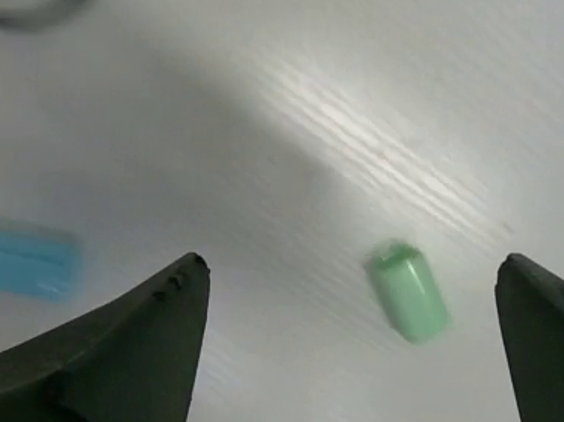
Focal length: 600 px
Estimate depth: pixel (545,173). The depth is 27.2 cm.
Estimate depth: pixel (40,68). The depth is 24.8 cm.
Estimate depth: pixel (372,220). The depth is 27.0 cm.
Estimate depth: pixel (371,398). The depth is 28.7 cm.
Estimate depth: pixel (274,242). The depth is 26.9 cm.
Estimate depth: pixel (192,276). The depth is 13.8 cm.
